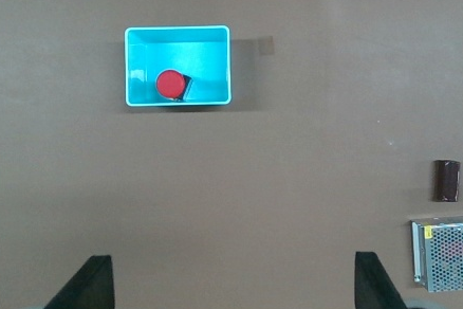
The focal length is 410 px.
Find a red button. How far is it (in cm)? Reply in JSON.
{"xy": [170, 83], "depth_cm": 55.1}
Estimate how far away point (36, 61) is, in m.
0.63
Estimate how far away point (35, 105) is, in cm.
62.7
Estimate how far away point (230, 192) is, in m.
0.63
